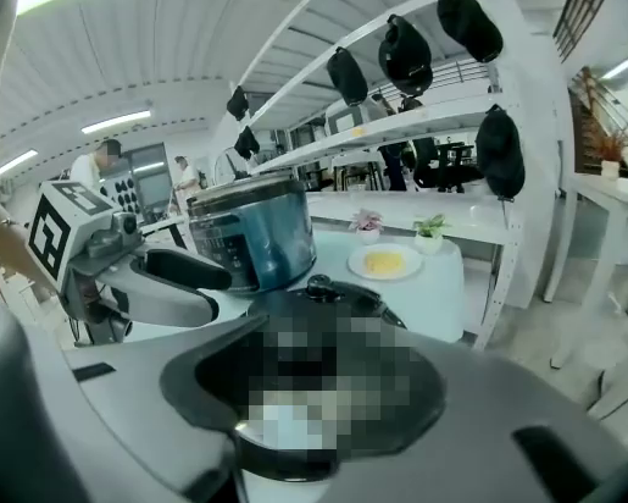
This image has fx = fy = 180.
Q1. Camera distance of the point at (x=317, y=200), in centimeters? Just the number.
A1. 142

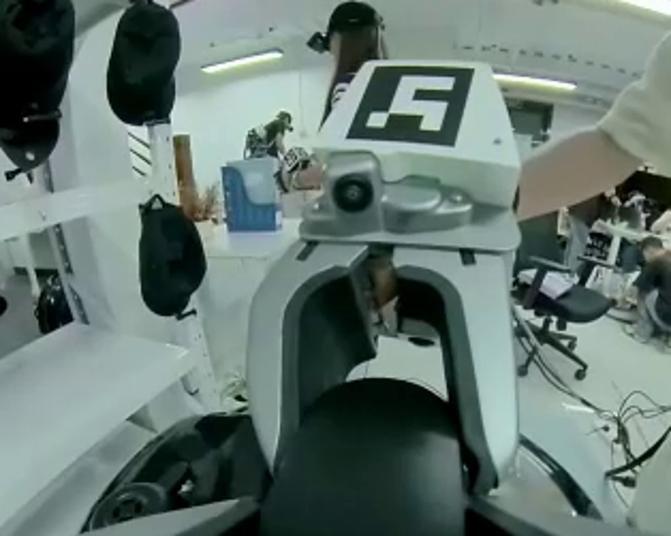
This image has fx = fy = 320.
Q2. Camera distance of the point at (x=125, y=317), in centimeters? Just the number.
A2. 104

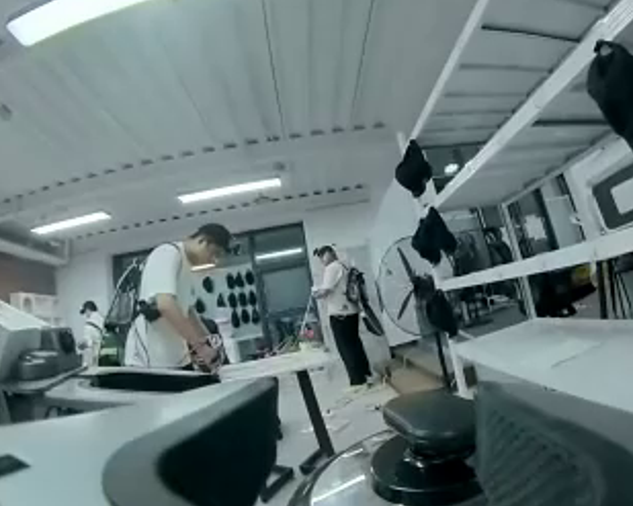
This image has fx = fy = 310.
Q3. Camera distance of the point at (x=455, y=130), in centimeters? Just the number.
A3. 160

